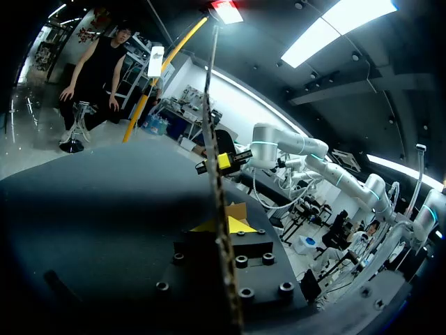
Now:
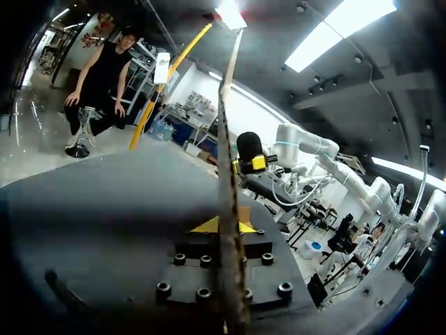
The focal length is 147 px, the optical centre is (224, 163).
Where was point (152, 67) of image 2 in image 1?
[148, 61]
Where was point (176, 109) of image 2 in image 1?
[171, 103]
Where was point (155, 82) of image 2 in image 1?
[149, 76]
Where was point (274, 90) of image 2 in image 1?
[270, 85]
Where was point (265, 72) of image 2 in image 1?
[261, 68]
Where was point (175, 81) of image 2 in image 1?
[170, 75]
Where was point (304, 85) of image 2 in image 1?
[301, 81]
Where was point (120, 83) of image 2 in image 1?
[115, 77]
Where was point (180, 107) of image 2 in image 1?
[175, 101]
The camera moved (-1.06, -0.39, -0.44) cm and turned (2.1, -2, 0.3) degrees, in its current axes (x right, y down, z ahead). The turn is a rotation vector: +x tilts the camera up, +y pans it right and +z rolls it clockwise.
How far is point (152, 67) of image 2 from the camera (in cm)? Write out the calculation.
Match in image 1: (148, 61)
Lens distortion: too large to triangulate
Depth by eye ≈ 261.4 cm
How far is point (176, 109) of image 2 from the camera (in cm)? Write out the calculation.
Match in image 1: (171, 103)
Lens distortion: too large to triangulate
Depth by eye ≈ 425.0 cm
